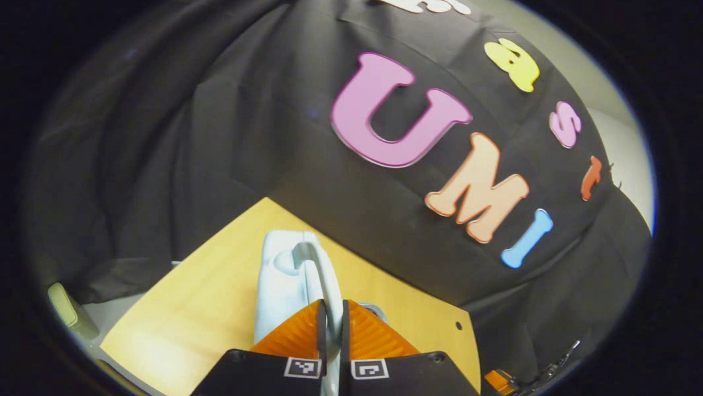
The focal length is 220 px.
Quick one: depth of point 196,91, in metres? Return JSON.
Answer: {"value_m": 0.438}
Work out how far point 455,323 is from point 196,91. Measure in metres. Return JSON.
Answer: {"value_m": 1.349}
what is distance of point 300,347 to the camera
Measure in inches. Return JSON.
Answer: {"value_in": 2.8}
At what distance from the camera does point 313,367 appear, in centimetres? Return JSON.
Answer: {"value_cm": 5.2}
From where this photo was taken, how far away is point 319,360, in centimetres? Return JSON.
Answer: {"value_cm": 5.7}
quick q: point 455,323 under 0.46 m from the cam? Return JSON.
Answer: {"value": false}
